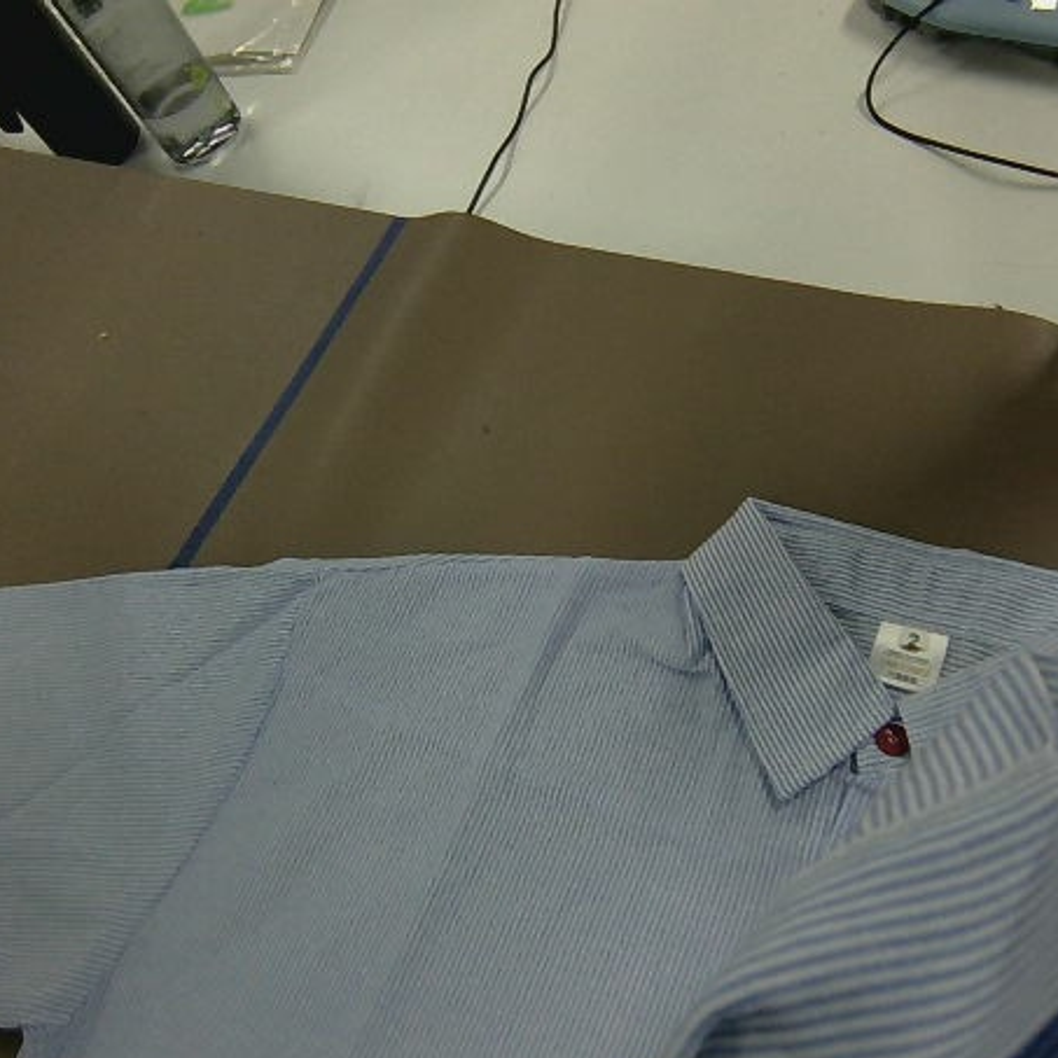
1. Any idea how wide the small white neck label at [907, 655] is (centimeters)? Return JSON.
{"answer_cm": 2.5}
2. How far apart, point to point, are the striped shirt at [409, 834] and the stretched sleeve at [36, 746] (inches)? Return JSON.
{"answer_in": 8.0}
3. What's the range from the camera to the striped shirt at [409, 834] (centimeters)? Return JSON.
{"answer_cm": 43.6}
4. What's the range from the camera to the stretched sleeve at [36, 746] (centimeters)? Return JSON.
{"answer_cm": 51.0}
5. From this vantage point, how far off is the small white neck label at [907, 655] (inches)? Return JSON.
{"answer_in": 16.2}
